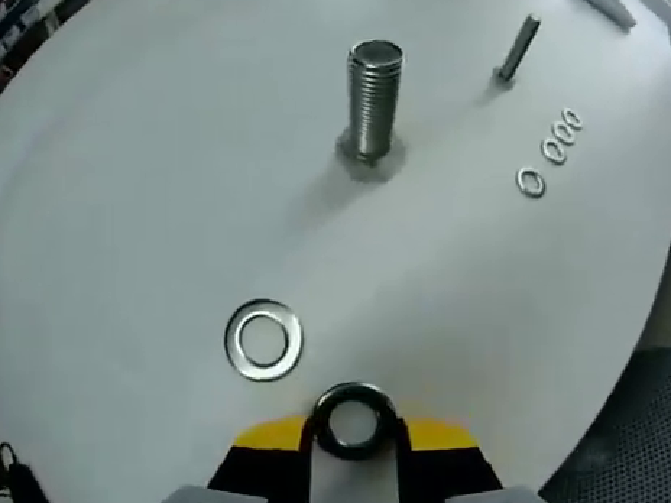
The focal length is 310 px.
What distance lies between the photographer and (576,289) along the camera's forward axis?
4.95 inches

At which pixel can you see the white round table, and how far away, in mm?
[129, 207], 155 mm

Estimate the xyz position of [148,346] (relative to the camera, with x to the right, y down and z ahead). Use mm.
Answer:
(-97, 45, 131)

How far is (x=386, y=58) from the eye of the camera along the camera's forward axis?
8.7 centimetres

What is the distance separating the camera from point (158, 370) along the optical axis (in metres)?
0.127

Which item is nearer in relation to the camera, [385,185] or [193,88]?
[385,185]

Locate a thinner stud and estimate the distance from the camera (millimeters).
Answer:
(516, 49), 137 millimeters

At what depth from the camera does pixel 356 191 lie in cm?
14.6

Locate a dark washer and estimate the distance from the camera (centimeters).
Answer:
(352,421), 11.7 centimeters

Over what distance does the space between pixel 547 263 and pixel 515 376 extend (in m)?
0.060

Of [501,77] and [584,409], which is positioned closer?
[584,409]

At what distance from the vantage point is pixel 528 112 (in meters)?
0.160

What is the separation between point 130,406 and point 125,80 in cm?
26.5

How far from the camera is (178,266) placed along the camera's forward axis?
5.57 inches

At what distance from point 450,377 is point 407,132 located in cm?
12.6

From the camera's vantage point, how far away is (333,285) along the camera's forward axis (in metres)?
0.134

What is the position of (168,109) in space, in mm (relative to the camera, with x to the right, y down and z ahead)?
(-117, -103, 176)

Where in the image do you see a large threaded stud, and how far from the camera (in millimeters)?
(373,99), 100 millimeters

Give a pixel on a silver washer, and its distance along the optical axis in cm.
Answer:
(263, 340), 12.9 cm

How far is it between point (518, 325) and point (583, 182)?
0.109 m

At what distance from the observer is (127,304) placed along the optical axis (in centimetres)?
13.8
